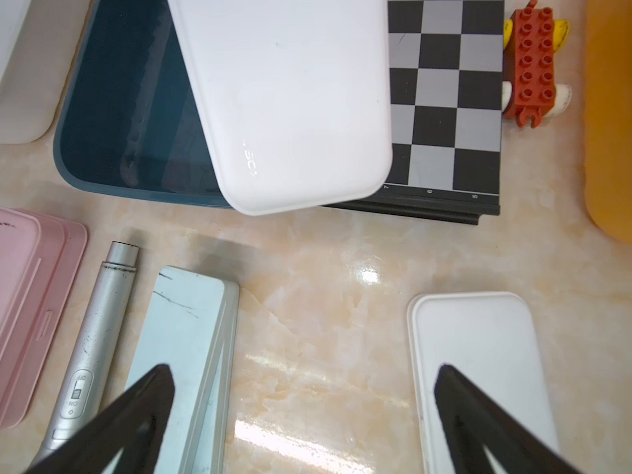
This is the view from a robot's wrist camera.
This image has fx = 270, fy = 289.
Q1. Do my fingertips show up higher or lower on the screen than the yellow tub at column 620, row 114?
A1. Lower

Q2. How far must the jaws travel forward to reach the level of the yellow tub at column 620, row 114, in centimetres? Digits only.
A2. 16

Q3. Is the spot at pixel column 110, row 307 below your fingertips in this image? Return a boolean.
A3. False

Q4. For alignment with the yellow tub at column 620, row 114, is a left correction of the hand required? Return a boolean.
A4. False

